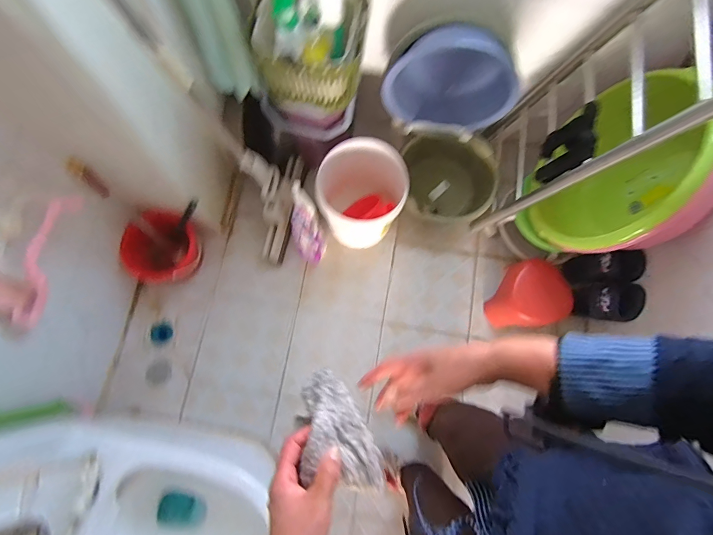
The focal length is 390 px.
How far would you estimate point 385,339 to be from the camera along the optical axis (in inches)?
51.20

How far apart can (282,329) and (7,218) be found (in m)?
0.78

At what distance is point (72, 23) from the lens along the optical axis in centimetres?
62.4

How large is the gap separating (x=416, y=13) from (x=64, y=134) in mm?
914

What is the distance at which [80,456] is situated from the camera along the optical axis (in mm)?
799

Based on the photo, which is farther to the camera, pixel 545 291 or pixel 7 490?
pixel 545 291

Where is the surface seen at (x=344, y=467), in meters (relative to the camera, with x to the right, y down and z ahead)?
(-0.012, 0.206, 0.398)

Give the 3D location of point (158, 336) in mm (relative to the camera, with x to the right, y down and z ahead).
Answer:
(-658, 230, 1280)

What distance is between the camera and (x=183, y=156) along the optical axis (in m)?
0.99

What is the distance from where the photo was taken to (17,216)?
818 millimetres

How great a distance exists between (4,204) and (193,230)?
47.3cm

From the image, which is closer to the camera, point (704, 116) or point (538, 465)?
point (538, 465)

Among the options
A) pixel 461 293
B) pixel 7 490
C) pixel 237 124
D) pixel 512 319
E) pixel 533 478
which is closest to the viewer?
pixel 533 478

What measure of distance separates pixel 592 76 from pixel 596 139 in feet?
0.58

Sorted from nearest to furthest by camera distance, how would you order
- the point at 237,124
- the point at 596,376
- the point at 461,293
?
the point at 596,376 < the point at 237,124 < the point at 461,293

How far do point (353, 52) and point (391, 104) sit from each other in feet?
0.81

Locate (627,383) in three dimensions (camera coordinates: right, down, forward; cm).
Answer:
(23.4, 10.0, 33.3)

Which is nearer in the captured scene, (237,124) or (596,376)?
(596,376)

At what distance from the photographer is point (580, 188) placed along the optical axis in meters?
1.13

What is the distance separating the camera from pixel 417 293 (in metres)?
1.34

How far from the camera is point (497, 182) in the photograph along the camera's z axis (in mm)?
1305

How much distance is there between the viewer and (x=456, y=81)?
3.429 ft

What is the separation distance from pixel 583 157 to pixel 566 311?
18.12 inches
